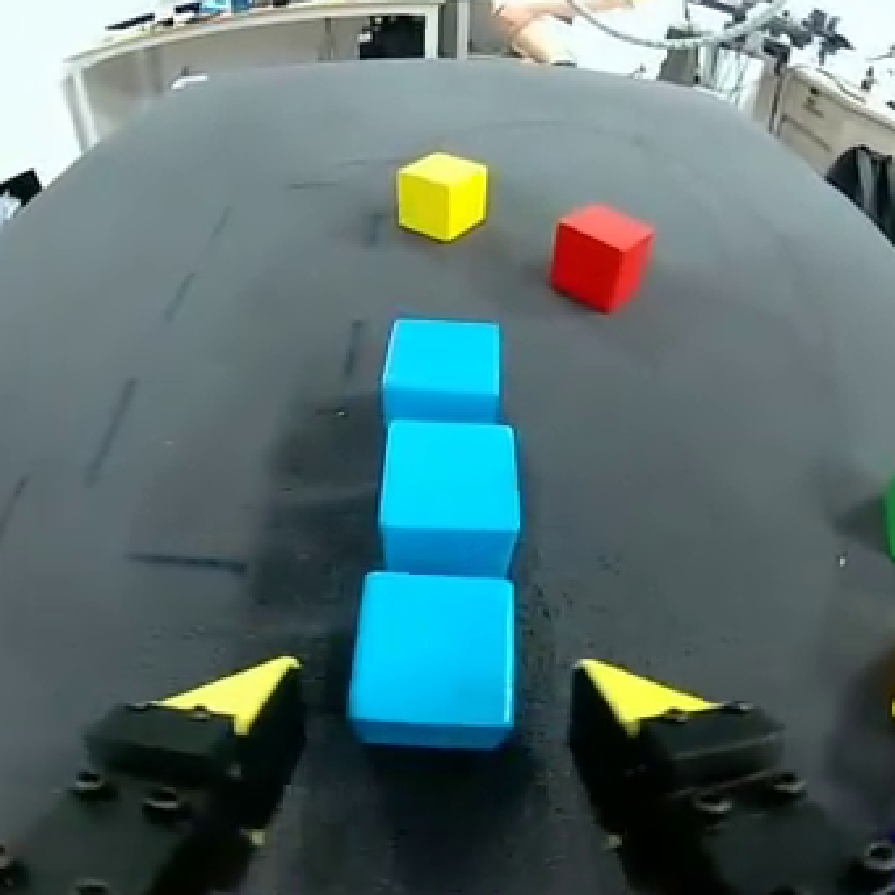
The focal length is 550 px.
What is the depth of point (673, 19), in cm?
166.7
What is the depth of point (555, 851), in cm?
9.8
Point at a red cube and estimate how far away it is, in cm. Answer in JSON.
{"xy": [599, 263], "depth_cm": 19.8}
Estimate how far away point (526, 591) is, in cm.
13.9
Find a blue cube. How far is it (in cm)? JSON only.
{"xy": [437, 633], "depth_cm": 10.0}
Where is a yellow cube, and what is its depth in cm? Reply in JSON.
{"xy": [442, 187], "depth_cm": 22.1}
